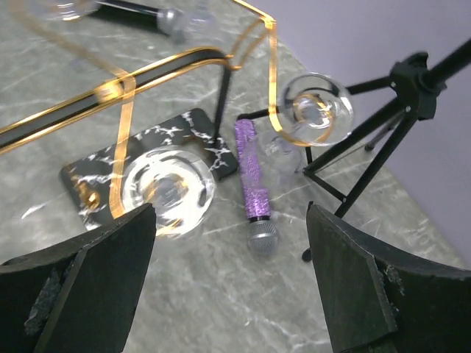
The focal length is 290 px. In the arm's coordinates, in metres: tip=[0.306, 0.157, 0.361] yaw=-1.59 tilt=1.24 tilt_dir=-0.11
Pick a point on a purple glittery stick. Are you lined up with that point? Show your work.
Purple glittery stick: at (255, 195)
Where the gripper would land if lowered straight down: (188, 258)
Gap right in the picture ≈ 0.103 m
Gap up in the picture ≈ 0.103 m
Picture right, in the arm's axes = (cos(yaw), sin(yaw)) = (cos(-1.59), sin(-1.59)) = (-0.019, -1.000)
Picture up, in the arm's axes = (-sin(yaw), cos(yaw)) = (1.000, -0.019)
Move = gap right × picture right + gap up × picture up = 0.103 × (-0.019, -1.000) + 0.103 × (1.000, -0.019) = (0.101, -0.105) m
Target = tip + move = (0.306, 0.157) + (0.101, -0.105) = (0.407, 0.052) m
Length of the move = √(0.101² + (-0.105)²) = 0.146 m
Lined up (within 0.02 m)? 0.146 ≥ 0.02, so no
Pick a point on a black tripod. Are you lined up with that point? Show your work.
Black tripod: at (417, 84)
Where the gripper would land if lowered straight down: (188, 258)
Gap right in the picture ≈ 0.202 m
Gap up in the picture ≈ 0.154 m
Picture right, in the arm's axes = (cos(yaw), sin(yaw)) = (cos(-1.59), sin(-1.59)) = (-0.019, -1.000)
Picture up, in the arm's axes = (-sin(yaw), cos(yaw)) = (1.000, -0.019)
Move = gap right × picture right + gap up × picture up = 0.202 × (-0.019, -1.000) + 0.154 × (1.000, -0.019) = (0.150, -0.205) m
Target = tip + move = (0.306, 0.157) + (0.150, -0.205) = (0.456, -0.048) m
Length of the move = √(0.150² + (-0.205)²) = 0.254 m
Lined up (within 0.02 m)? 0.254 ≥ 0.02, so no
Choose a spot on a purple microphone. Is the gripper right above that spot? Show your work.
Purple microphone: at (262, 239)
Where the gripper would land if lowered straight down: (188, 258)
Gap right in the picture ≈ 0.110 m
Gap up in the picture ≈ 0.029 m
Picture right, in the arm's axes = (cos(yaw), sin(yaw)) = (cos(-1.59), sin(-1.59)) = (-0.019, -1.000)
Picture up, in the arm's axes = (-sin(yaw), cos(yaw)) = (1.000, -0.019)
Move = gap right × picture right + gap up × picture up = 0.110 × (-0.019, -1.000) + 0.029 × (1.000, -0.019) = (0.027, -0.111) m
Target = tip + move = (0.306, 0.157) + (0.027, -0.111) = (0.333, 0.046) m
Length of the move = √(0.027² + (-0.111)²) = 0.114 m
Lined up (within 0.02 m)? 0.114 ≥ 0.02, so no
